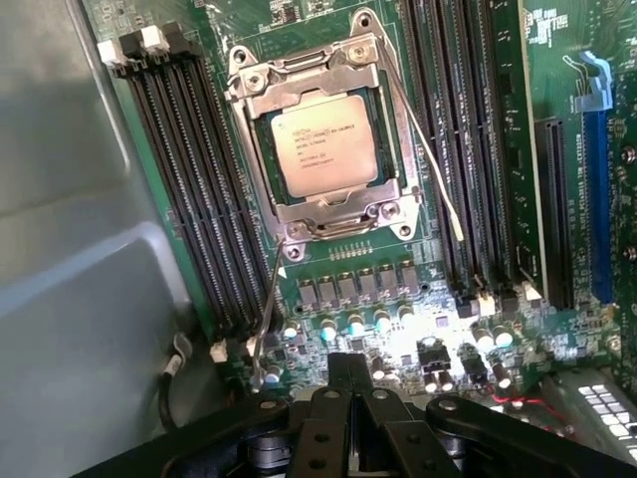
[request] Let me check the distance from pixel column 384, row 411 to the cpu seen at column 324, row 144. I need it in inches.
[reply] 4.5 inches
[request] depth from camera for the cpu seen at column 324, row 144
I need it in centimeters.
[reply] 17.4 centimeters
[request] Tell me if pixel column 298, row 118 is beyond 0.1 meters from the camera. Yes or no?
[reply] yes
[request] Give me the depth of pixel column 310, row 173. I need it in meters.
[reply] 0.179 meters
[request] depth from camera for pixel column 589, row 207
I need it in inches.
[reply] 7.0 inches
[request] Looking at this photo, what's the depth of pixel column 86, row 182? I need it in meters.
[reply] 0.157 meters
